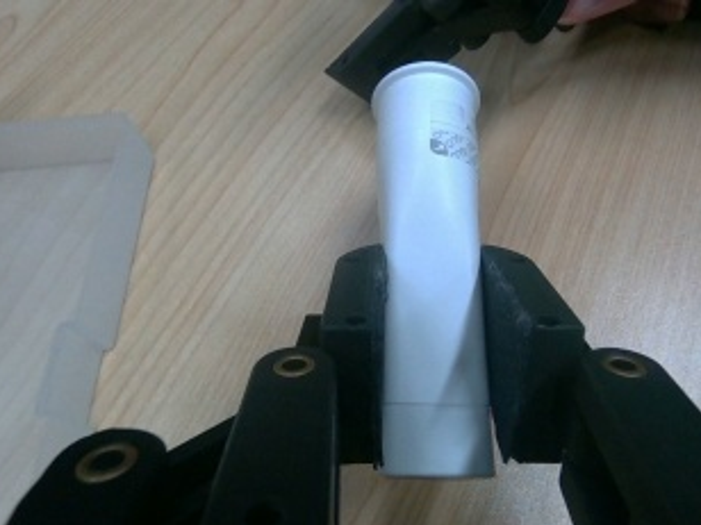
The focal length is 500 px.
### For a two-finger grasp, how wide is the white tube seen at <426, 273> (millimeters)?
17 millimeters

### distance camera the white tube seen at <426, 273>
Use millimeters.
91 millimeters

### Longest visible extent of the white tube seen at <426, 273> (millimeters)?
76 millimeters

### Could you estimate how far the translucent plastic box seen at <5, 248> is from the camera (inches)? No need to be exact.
6 inches

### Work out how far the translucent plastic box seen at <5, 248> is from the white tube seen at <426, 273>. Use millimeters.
147 millimeters

